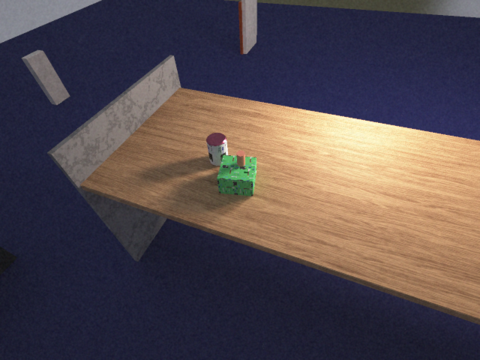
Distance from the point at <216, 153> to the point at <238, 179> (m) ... 0.161
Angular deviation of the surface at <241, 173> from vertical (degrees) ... 88
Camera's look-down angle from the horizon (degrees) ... 49
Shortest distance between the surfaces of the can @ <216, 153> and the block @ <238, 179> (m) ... 0.023
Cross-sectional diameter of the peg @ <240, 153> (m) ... 0.028
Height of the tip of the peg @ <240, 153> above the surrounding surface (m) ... 0.049
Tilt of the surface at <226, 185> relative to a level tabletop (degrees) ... 90
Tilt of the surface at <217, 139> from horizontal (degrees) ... 1
